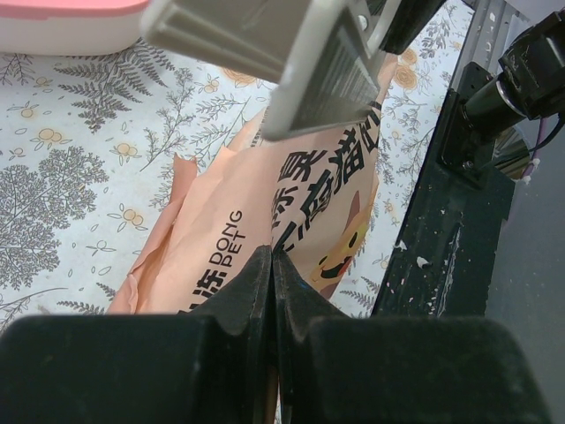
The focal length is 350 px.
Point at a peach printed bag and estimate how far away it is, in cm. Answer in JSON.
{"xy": [298, 194], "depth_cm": 15.9}
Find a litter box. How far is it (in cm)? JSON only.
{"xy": [36, 26], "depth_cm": 24.9}
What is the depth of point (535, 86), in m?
0.347
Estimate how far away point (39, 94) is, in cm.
29.2
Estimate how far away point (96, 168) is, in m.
0.288
